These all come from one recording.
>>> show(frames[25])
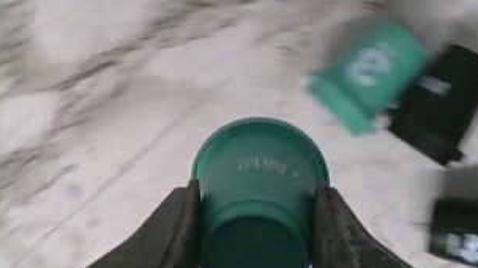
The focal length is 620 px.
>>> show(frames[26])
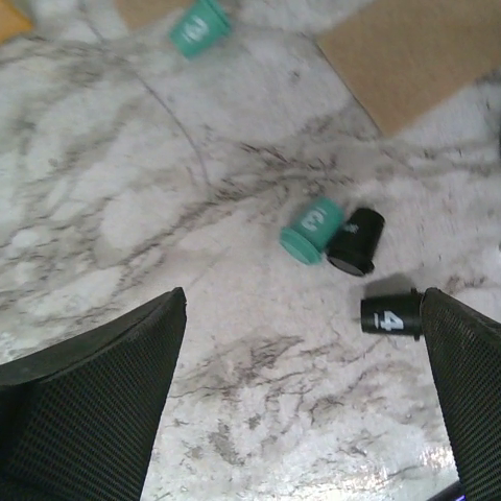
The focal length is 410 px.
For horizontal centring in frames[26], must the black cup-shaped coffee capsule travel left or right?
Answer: left
